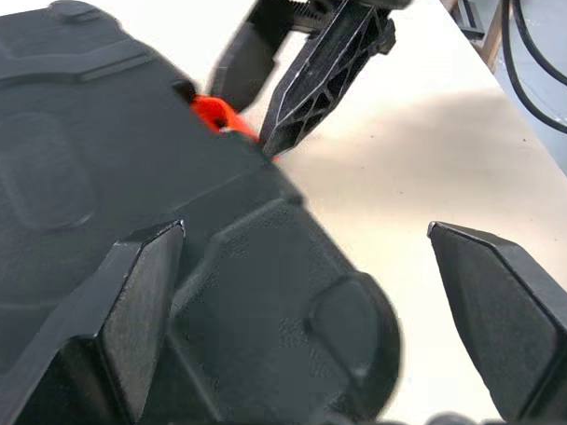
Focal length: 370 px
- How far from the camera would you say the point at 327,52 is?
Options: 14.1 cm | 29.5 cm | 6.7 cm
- 14.1 cm
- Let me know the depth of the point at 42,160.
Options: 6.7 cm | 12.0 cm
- 12.0 cm
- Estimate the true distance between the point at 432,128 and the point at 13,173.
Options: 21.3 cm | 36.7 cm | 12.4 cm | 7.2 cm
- 21.3 cm
